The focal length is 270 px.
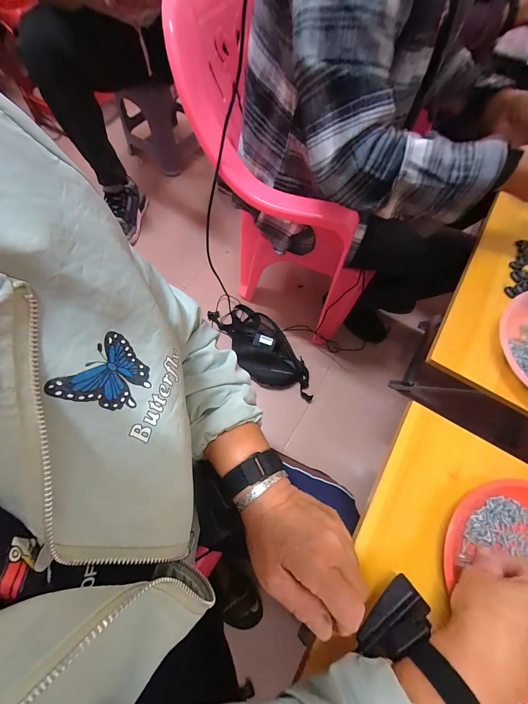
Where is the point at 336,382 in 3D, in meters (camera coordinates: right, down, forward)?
(0.245, 0.101, 0.919)

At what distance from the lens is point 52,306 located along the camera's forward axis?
0.141m

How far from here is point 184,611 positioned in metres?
0.175

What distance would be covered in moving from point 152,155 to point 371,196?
48.49 inches

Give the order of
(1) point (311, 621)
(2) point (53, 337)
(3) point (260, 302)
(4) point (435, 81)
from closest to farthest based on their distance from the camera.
1. (2) point (53, 337)
2. (1) point (311, 621)
3. (4) point (435, 81)
4. (3) point (260, 302)

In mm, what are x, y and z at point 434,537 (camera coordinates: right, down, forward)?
(202, 218, 322)

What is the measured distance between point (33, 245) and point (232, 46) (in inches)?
25.38

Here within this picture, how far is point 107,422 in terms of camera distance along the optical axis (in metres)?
0.170

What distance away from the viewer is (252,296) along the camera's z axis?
1049 mm

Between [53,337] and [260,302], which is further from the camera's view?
[260,302]

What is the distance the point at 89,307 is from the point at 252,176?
52.2 cm

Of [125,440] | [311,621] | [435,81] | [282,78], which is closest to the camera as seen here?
[125,440]

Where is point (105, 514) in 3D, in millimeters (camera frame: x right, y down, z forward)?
(-99, 101, 170)

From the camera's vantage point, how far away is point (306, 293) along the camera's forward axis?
1.058m

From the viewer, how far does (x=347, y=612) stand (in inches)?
7.71

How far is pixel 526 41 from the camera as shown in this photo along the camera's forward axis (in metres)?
1.309

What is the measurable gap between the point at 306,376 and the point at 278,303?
1.117 ft

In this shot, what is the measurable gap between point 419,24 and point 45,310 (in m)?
0.534

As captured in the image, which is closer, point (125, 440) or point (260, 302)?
point (125, 440)

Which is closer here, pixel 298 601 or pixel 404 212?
pixel 298 601

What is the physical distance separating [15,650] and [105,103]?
1.596 m

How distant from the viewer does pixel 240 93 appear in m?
0.516

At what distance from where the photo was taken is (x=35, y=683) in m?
0.115
